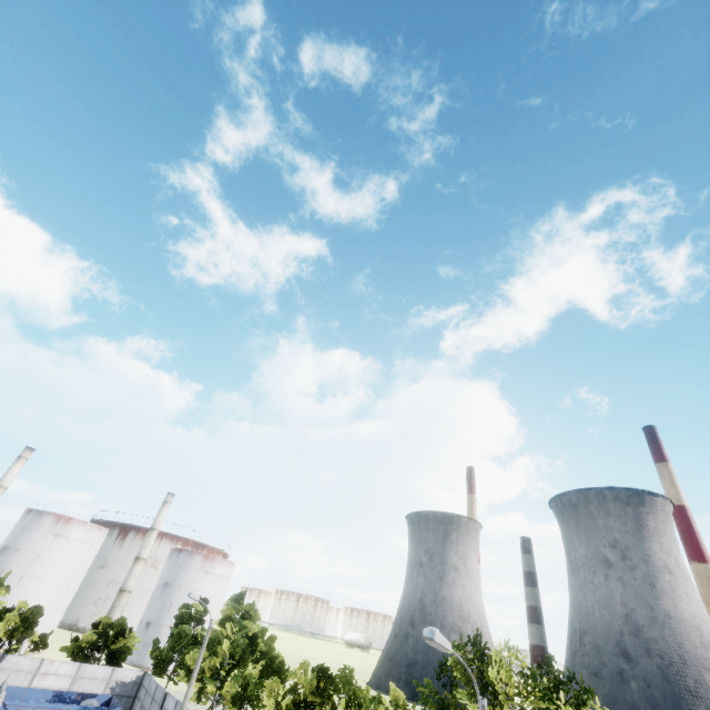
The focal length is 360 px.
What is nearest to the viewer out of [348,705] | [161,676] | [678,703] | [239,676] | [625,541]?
[348,705]

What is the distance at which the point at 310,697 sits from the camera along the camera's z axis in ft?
73.3

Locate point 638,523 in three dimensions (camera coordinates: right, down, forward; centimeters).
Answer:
(5844, 3465, 7319)

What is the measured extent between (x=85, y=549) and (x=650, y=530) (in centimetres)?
10572

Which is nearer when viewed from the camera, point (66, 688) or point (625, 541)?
point (66, 688)

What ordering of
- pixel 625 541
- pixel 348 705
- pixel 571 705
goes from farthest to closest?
1. pixel 625 541
2. pixel 348 705
3. pixel 571 705

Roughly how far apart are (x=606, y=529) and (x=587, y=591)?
12899mm

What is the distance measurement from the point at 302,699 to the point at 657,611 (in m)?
73.9

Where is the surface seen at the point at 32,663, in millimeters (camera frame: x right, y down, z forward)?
(-27972, 26817, 30812)

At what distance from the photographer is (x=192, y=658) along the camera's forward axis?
2783cm

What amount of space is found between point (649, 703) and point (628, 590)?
16.3 meters

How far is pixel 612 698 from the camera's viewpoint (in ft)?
192

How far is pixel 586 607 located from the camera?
70438 millimetres

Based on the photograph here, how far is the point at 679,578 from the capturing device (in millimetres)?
67562

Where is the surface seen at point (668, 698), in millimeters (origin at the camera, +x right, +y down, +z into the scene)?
(48693, 53346, 55156)

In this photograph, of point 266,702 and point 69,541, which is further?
point 69,541

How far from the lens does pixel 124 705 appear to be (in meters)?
33.1

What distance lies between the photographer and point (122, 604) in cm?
5794

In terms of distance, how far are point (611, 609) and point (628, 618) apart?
105 inches

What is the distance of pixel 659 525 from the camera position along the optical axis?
241ft

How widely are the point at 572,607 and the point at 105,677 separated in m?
83.0

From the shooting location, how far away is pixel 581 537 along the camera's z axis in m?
77.4

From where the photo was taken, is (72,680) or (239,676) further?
(72,680)
